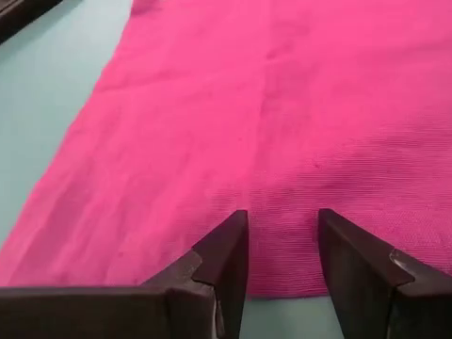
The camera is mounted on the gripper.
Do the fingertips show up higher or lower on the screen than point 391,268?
Higher.
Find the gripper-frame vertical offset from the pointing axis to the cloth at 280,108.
3.3 centimeters up.
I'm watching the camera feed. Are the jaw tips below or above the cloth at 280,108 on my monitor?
Below.
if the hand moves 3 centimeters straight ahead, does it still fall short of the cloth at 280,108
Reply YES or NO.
YES.
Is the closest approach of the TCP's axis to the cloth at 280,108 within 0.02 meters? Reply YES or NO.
NO.
